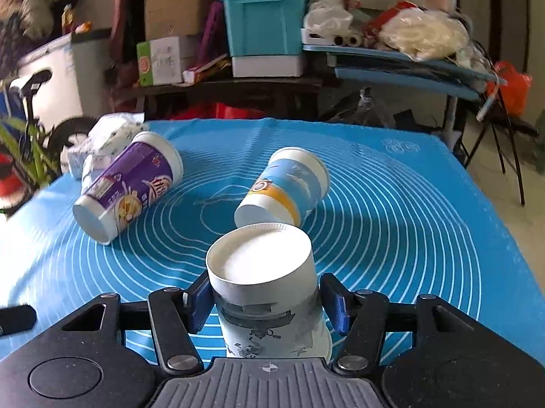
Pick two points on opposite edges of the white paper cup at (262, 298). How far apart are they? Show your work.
Actual size ≈ 4.2 cm
Edges: (217, 308), (317, 287)
Size in pixels = √((317 − 217)² + (308 − 287)²) = 102 px
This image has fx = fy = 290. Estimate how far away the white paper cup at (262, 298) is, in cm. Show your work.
Depth = focal length × actual size ÷ size in pixels = 290 × 4.2 ÷ 102 = 11.9 cm
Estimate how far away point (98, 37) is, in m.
1.043
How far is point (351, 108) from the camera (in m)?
0.919
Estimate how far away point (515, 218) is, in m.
0.984
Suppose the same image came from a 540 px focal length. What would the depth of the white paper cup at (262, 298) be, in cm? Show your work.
Depth = focal length × actual size ÷ size in pixels = 540 × 4.2 ÷ 102 = 22.2 cm
